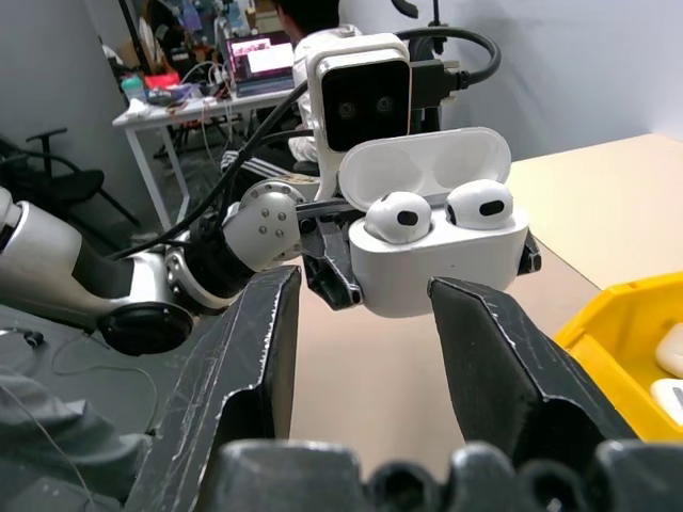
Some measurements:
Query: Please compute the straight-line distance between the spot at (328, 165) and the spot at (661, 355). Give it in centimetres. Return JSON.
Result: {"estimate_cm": 30.6}
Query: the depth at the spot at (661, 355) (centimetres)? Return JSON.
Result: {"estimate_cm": 31.9}
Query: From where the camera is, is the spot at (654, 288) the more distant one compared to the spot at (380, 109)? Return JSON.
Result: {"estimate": true}
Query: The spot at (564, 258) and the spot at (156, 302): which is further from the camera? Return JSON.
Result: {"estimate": "spot at (564, 258)"}
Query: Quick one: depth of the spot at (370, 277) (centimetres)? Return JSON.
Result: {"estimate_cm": 12.7}
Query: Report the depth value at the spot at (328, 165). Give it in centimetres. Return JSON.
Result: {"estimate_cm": 19.3}
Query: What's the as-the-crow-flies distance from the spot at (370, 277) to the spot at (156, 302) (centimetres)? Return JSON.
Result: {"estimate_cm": 22.4}
